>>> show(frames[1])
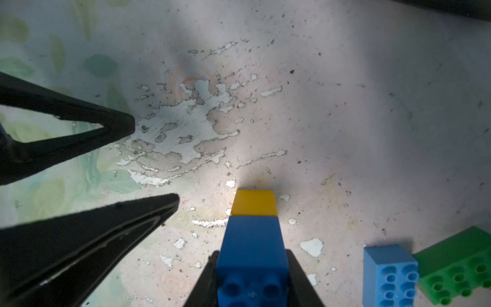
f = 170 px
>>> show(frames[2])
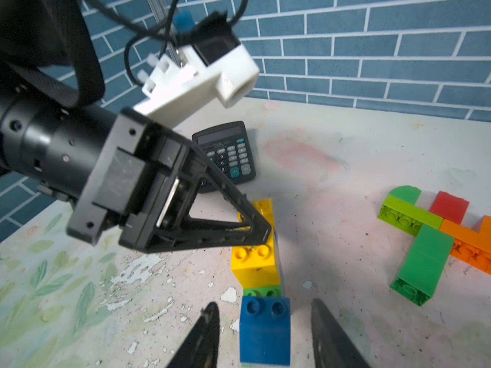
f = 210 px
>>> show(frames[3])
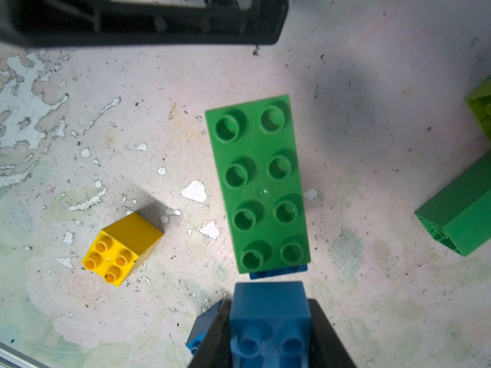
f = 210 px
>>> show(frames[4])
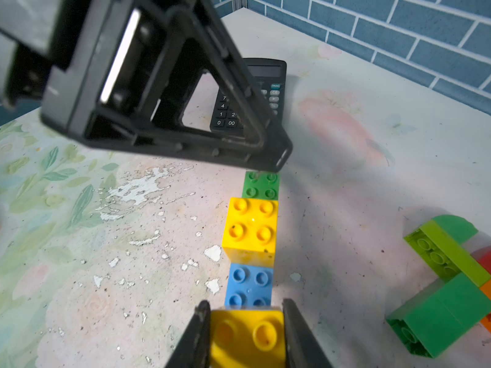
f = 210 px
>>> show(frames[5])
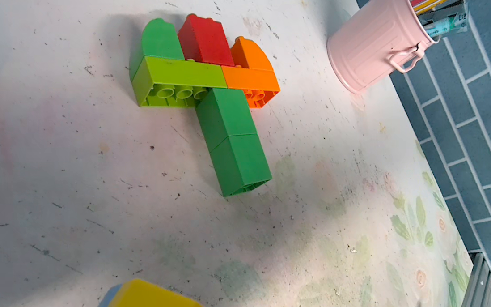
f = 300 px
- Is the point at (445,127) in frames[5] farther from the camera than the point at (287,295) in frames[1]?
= Yes.
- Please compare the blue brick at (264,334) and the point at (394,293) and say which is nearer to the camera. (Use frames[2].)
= blue brick at (264,334)
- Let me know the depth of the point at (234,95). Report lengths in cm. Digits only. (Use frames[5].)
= 26.7
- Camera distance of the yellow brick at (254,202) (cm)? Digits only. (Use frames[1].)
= 12.8
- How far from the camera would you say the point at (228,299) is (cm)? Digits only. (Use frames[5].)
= 22.7
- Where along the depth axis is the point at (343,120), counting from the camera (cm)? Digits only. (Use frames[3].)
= 16.5
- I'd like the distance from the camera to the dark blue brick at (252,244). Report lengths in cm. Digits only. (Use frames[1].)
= 8.6
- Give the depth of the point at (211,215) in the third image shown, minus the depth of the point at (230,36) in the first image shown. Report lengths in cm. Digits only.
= 6.4
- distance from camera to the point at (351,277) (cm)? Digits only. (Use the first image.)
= 16.7
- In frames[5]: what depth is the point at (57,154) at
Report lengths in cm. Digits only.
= 20.4
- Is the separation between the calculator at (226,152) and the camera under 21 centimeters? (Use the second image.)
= No.
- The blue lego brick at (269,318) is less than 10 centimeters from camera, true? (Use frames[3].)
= Yes.
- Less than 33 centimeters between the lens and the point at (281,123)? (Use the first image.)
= Yes.
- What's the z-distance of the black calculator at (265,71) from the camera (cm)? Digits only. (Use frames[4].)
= 38.9
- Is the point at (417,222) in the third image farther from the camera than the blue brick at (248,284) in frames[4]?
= Yes.
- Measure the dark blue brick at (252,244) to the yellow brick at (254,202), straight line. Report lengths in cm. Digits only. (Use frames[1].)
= 4.3
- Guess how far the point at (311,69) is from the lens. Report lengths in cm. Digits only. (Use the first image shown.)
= 12.8
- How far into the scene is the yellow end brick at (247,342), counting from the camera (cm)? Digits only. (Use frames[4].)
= 7.7
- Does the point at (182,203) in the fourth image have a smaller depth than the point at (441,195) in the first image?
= No.
